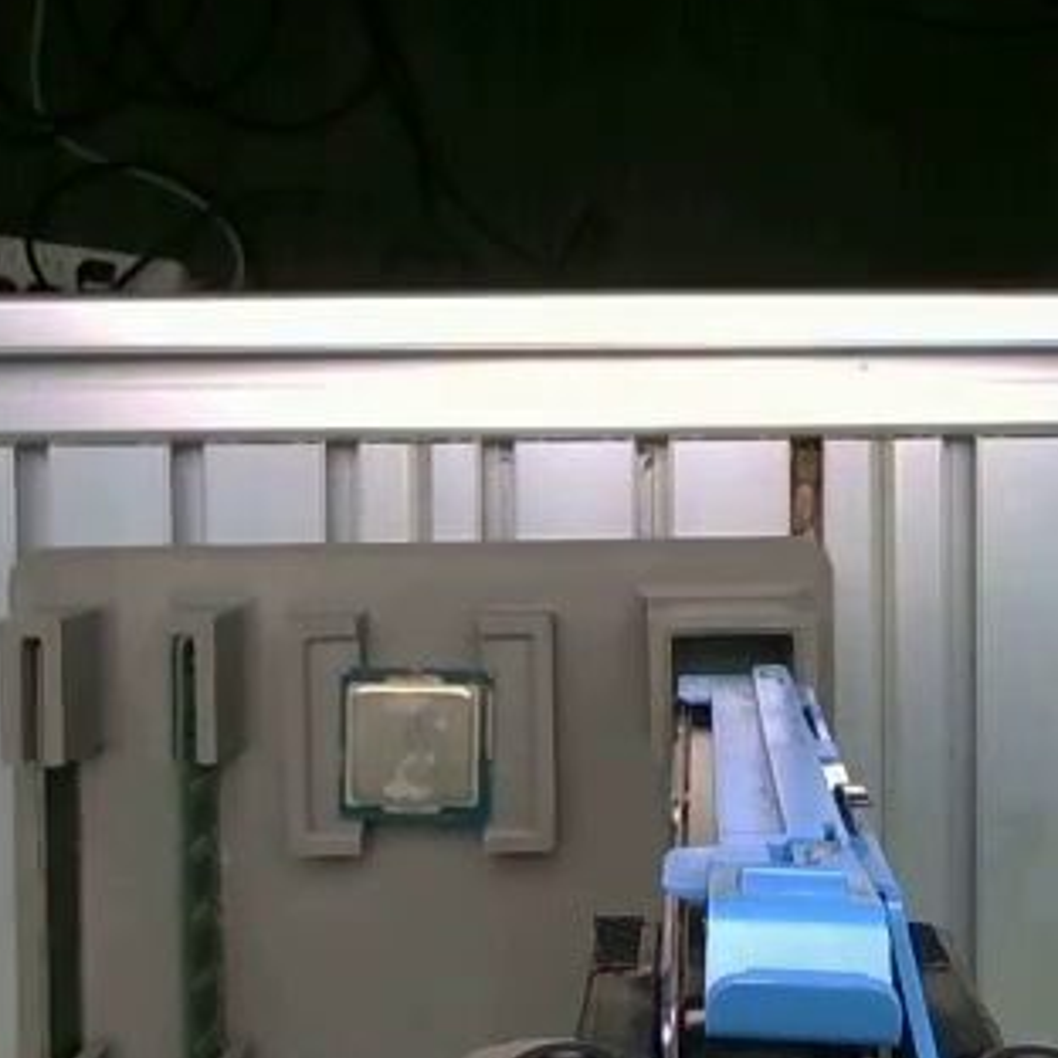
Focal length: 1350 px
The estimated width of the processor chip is 1.3 inches.
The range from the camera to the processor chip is 12.7 inches.
